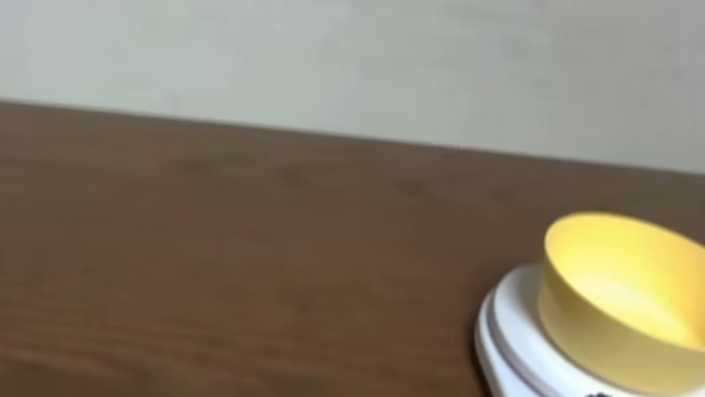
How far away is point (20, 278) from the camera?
0.344 m

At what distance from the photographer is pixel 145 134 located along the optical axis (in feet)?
1.803

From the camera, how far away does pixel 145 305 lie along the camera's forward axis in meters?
0.345

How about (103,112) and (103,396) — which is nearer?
(103,396)

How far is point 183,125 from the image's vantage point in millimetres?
581

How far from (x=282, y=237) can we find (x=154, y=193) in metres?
0.112

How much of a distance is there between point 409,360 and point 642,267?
0.152m

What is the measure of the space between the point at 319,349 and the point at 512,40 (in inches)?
15.69

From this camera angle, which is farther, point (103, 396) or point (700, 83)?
point (700, 83)

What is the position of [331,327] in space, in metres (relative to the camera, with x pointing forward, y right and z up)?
(0.359, -0.013, -0.080)

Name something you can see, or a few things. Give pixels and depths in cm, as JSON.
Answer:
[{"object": "pale wall", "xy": [317, 4], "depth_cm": 56.0}, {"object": "pale yellow bowl", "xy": [655, 304], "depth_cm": 35.8}]

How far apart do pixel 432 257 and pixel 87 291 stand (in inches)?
9.70

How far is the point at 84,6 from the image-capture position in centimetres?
53.3

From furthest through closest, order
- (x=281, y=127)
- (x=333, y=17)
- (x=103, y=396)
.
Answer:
(x=281, y=127), (x=333, y=17), (x=103, y=396)

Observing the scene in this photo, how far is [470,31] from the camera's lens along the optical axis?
23.28 inches

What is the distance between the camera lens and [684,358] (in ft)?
0.893

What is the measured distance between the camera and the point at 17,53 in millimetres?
543

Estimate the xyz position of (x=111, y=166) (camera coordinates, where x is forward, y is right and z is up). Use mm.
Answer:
(483, -202, 26)
